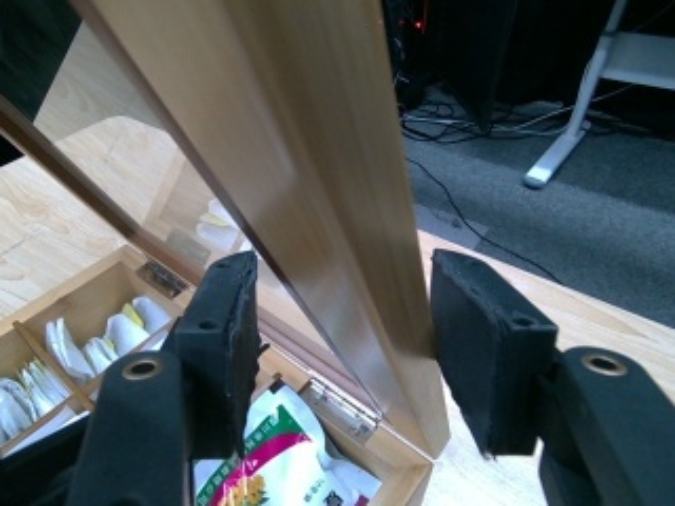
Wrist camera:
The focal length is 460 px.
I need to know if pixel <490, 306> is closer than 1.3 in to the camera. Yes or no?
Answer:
no
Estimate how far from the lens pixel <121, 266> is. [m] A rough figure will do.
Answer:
0.28 m
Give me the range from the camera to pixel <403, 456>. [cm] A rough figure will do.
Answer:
19 cm
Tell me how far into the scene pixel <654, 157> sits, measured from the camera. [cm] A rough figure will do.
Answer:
169 cm
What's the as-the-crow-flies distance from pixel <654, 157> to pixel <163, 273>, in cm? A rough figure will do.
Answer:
190 cm
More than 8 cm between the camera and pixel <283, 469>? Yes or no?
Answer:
yes
